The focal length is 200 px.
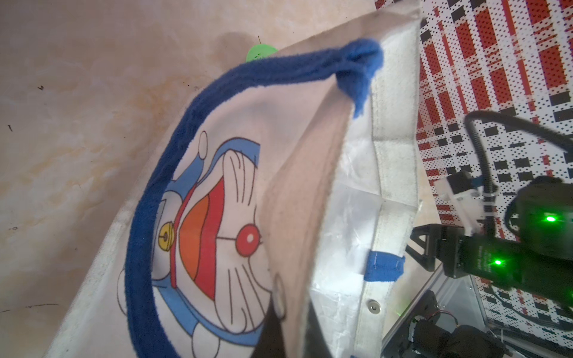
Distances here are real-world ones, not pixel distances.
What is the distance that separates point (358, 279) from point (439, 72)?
1.773ft

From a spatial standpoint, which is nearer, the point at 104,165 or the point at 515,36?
the point at 104,165

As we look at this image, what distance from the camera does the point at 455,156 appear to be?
1.780 feet

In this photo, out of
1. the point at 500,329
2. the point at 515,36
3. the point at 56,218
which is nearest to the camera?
the point at 56,218

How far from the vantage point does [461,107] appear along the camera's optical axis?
19.49 inches

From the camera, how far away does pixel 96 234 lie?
233 millimetres

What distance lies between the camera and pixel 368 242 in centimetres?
23.2

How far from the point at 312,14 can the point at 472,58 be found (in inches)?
14.59

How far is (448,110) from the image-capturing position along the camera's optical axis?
517mm

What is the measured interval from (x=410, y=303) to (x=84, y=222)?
0.623 m

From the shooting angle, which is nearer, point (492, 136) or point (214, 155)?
point (214, 155)

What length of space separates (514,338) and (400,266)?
716 mm

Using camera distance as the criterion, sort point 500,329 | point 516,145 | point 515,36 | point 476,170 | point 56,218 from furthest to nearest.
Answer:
point 500,329
point 476,170
point 516,145
point 515,36
point 56,218

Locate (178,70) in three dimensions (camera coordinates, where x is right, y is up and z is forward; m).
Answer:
(-0.158, 0.143, 0.288)

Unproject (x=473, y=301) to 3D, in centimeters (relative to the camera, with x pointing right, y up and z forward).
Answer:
(56.2, -35.7, 60.7)

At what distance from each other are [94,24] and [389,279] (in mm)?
464

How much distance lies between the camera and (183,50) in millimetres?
293

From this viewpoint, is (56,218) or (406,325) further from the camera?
(406,325)

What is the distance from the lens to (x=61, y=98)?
0.750 ft

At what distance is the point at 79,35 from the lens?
241mm

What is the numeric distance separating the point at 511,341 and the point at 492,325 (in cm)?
4.6

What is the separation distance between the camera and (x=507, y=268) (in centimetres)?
24.9

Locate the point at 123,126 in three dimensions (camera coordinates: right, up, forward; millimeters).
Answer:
(-208, 59, 253)
